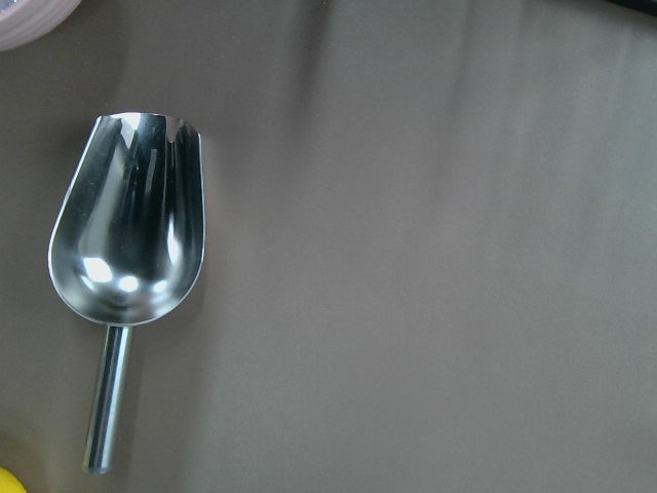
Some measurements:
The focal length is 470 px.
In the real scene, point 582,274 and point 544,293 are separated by 1.3 inches, point to point.
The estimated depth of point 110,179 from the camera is 12.6 inches.
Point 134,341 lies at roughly 14.0 inches from the camera.
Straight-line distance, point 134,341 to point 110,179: 4.8 inches.
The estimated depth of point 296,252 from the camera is 14.2 inches.
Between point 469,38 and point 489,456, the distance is 13.0 inches.
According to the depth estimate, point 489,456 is 15.1 inches from the camera.
